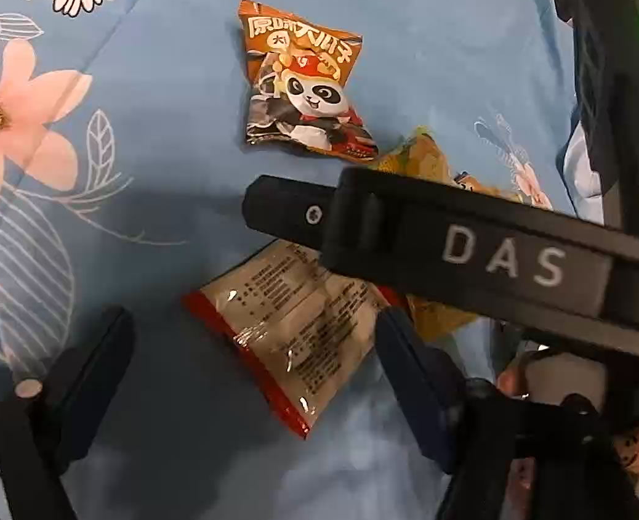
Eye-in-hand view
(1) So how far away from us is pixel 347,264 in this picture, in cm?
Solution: Close to 6.6 centimetres.
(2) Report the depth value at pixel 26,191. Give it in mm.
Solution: I'd estimate 104 millimetres.
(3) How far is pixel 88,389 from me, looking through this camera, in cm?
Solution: About 7.5 centimetres.
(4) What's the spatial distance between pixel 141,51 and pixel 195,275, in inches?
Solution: 4.7 inches
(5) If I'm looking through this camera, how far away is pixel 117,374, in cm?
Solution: 9.3 centimetres from the camera.
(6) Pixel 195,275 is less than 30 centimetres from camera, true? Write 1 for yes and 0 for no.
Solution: 1
